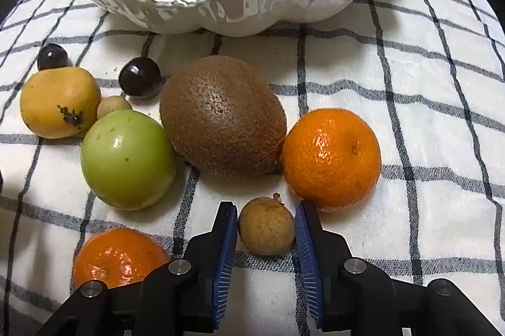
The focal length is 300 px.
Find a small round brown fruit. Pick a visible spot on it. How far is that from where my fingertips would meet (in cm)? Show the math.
Where the fingertips would meet: pixel (268, 214), depth: about 12.9 cm
Small round brown fruit: pixel (267, 226), depth: about 11.6 cm
Ahead = object depth - fingertip depth = 11.6 - 12.9 = -1.3 cm
Right of the fingertips: about 0.0 cm
Down from the fingertips: about 0.1 cm
Total distance = sqrt(ahead^2 + right^2 + down^2) = sqrt((-1.3)^2 + 0.0^2 + 0.1^2) = 1.3 cm
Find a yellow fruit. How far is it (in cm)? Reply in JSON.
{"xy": [58, 99], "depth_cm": 14.2}
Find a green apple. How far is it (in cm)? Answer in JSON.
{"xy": [128, 156], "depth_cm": 11.7}
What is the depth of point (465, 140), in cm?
16.1
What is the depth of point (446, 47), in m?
0.204
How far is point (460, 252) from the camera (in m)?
0.127
